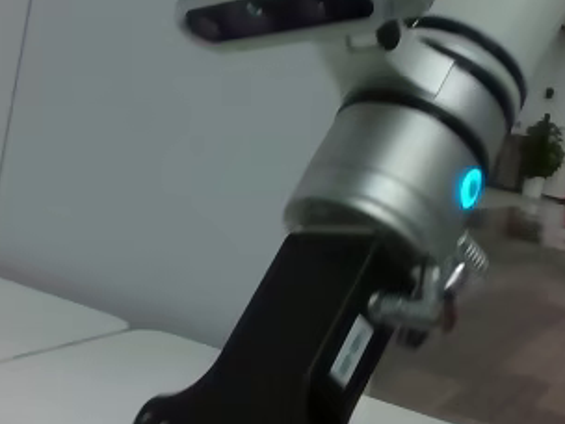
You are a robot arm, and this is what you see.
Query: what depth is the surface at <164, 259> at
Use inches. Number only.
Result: 40
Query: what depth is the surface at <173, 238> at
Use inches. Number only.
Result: 39
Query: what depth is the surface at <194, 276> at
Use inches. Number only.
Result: 39
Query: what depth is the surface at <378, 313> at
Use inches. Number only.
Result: 16
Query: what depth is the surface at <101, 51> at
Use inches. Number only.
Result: 40
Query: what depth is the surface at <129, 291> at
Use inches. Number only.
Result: 40
